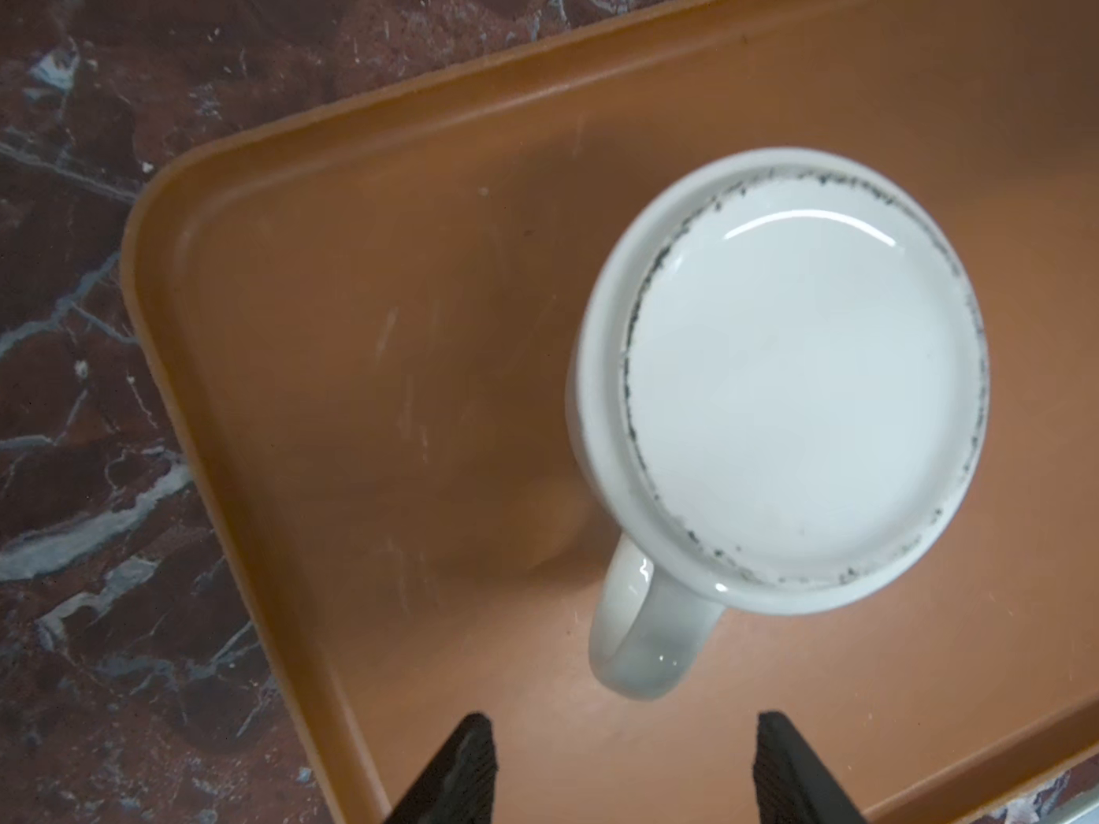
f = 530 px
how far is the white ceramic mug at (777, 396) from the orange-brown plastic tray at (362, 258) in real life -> 133 mm
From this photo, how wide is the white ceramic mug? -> 79 mm
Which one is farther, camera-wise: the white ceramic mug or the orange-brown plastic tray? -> the orange-brown plastic tray
